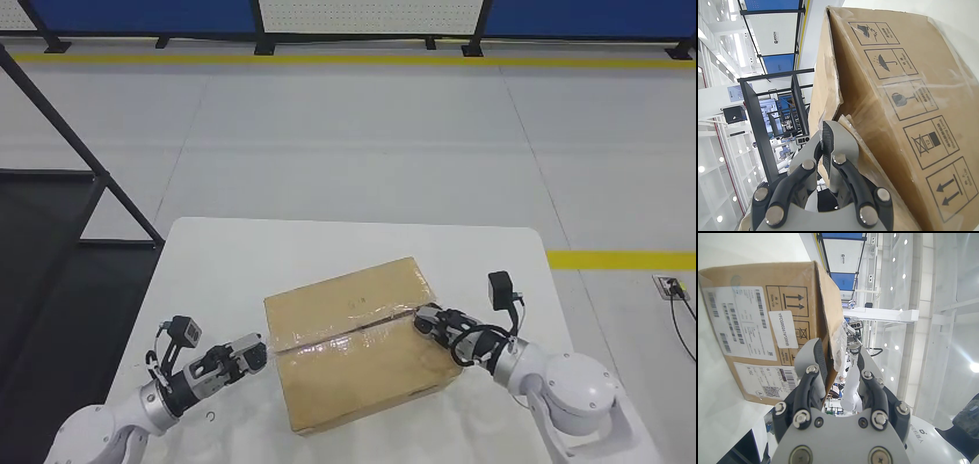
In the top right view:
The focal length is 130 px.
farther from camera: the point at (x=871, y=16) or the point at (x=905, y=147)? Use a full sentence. Measured from the camera, the farther of the point at (x=871, y=16) and the point at (x=905, y=147) is the point at (x=871, y=16).
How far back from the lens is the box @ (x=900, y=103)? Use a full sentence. Measured from the camera, the box @ (x=900, y=103) is 10 cm away.
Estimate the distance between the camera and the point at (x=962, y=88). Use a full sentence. In this image, the depth of the point at (x=962, y=88) is roughly 13 cm.
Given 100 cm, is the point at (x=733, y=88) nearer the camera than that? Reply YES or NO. NO
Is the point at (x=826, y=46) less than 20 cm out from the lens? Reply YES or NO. YES
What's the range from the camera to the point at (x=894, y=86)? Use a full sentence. The z-distance from the camera to the point at (x=894, y=86) is 10 cm.
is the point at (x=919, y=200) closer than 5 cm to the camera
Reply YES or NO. NO
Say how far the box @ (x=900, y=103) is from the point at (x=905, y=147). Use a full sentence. The actual distance between the box @ (x=900, y=103) and the point at (x=905, y=147) is close to 3 cm.
